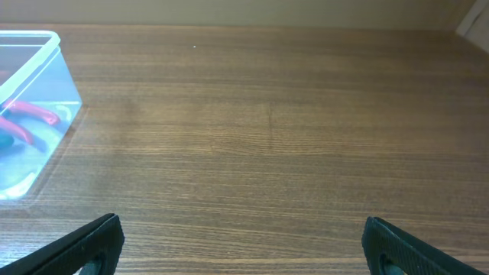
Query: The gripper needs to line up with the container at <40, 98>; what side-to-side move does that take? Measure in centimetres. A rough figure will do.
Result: For the container at <40, 98>: 23 centimetres left.
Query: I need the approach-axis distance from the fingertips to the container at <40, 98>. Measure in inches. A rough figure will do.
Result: 8 inches from the fingertips.
